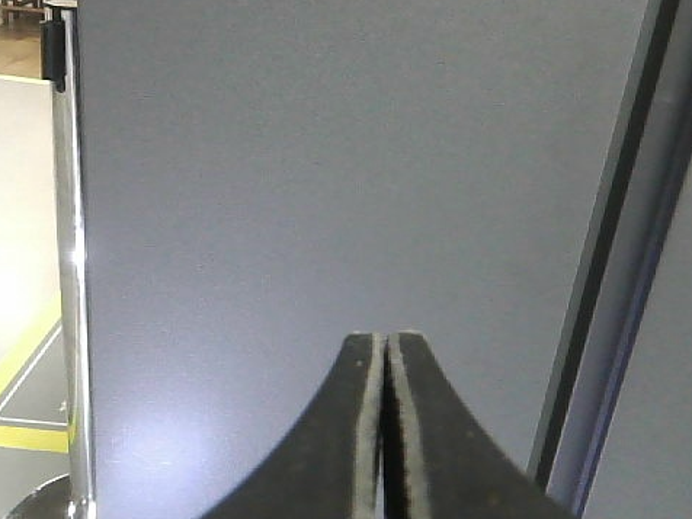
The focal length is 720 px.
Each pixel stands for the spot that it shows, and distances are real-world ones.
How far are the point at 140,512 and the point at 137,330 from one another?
18.3cm

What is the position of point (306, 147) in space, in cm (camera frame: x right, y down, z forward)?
(-2.8, -7.9, 50.3)

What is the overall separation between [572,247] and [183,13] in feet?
1.045

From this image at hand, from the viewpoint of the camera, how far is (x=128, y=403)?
1.990 feet

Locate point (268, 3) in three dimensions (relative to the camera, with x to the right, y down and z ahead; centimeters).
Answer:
(-5.0, -16.5, 45.9)

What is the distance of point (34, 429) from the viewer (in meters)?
1.506

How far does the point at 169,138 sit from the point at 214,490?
31.4cm

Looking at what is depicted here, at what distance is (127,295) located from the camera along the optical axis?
56.2cm

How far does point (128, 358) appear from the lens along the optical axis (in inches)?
23.12

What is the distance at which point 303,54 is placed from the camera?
47.3 centimetres

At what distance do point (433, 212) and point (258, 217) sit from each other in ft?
0.421

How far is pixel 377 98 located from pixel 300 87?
0.053 meters

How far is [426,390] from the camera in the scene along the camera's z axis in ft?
0.320

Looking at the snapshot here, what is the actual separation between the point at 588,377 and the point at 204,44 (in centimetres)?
41.4

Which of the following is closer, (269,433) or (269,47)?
(269,47)

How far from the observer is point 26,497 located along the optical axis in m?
1.295

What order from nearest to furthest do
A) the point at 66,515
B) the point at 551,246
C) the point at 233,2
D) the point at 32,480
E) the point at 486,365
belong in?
the point at 233,2 < the point at 551,246 < the point at 486,365 < the point at 66,515 < the point at 32,480

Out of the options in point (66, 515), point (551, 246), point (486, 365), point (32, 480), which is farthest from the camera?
point (32, 480)

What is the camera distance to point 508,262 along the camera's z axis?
0.537 meters

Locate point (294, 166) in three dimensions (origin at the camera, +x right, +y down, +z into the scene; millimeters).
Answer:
(-36, -66, 510)

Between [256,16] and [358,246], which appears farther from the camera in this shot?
[358,246]

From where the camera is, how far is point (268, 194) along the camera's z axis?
520 millimetres

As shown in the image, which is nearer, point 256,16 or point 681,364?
point 256,16
